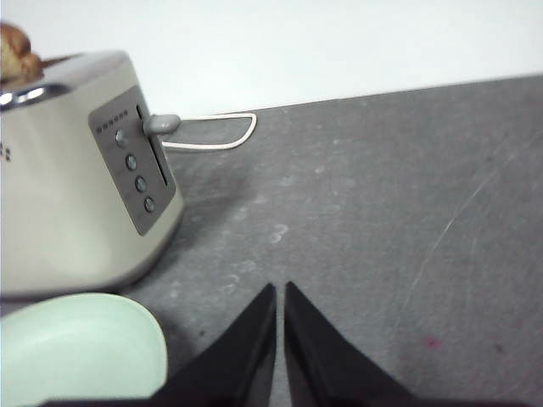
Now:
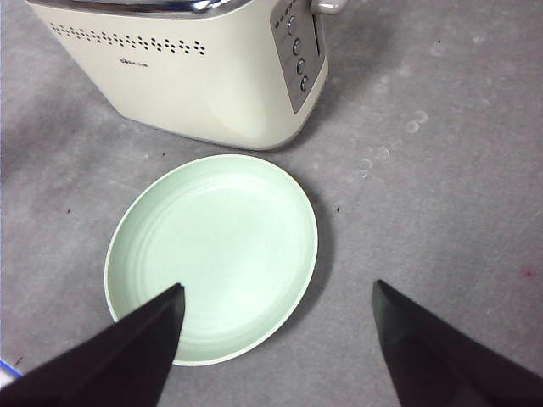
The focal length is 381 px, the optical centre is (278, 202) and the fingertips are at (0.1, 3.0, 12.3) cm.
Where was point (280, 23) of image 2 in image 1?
[103, 130]
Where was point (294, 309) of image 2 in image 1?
out of view
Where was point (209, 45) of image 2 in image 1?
[16, 148]
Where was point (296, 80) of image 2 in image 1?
[136, 198]
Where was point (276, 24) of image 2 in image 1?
[97, 128]
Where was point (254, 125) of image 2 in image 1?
[91, 257]
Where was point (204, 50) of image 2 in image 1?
[10, 154]
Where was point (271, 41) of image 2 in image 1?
[94, 146]
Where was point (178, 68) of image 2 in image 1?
out of view
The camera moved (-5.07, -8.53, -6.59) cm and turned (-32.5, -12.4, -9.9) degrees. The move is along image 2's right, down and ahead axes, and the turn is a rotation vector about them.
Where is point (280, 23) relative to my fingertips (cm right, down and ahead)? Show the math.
In image 1: (103, 130)
Lens distortion: small
Corrected for the turn = (103, 130) rotated by (32.5, 12.4, 9.9) degrees = (194, -170)
Disparity in y = -170 - 23 = -193 px
Pixels from centre = -170 - 202 = -372 px
Depth = (focal length * move down - pixels from centre * move ahead) / disparity = (381 * (-8.53) - (-372) * (-6.59)) / (-193) = (-3249.93 - 2451.48) / (-193) = -5701.41 / (-193) = 29.5 cm
Right of the camera = (x - centre x) * depth / focal length = (280 - 278) * 29.5 / 381 = 0.2 cm
Down from the camera = (y - centre y) * depth / focal length = (23 - 202) * 29.5 / 381 = -13.9 cm
From the fingertips = (right, down, depth) - fingertips = (0.2, -13.9, 29.5) - (0.1, 3.0, 12.3) = (0.1, -16.9, 17.2) cm
If I closed now, would that point be between the fingertips? no
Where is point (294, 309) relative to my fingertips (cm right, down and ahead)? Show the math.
In image 1: out of view, so can't triangulate
Estimated depth ~ 32.7 cm
Right of the camera = (x - centre x) * depth / focal length = (294 - 278) * 32.7 / 381 = 1.4 cm
Down from the camera = (y - centre y) * depth / focal length = (309 - 202) * 32.7 / 381 = 9.2 cm
From the fingertips = (right, down, depth) - fingertips = (1.4, 9.2, 32.7) - (0.1, 3.0, 12.3) = (1.3, 6.2, 20.4) cm
If I closed now, would that point be between the fingertips? no
